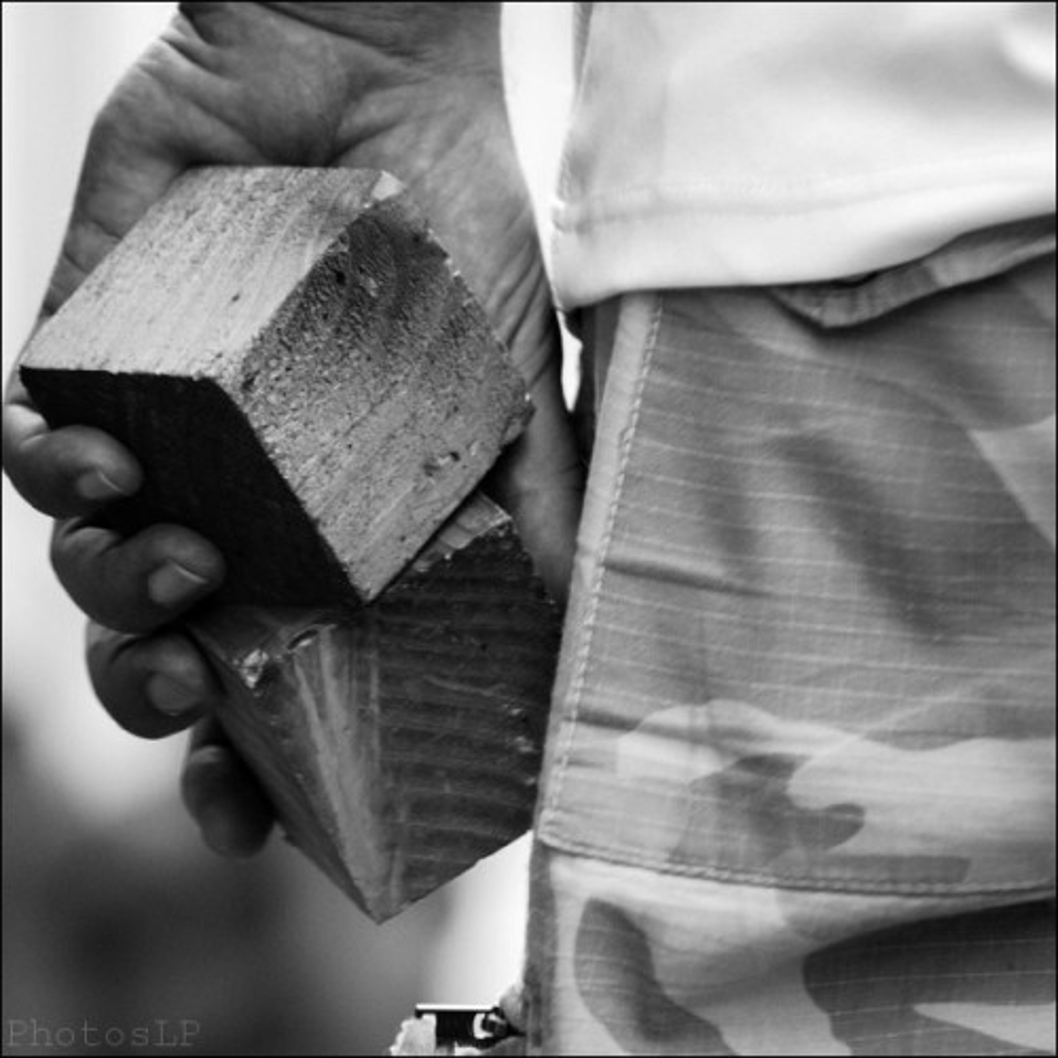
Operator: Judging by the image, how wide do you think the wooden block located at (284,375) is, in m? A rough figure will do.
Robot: 0.08 m
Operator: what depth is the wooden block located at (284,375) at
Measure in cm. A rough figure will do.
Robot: 78 cm
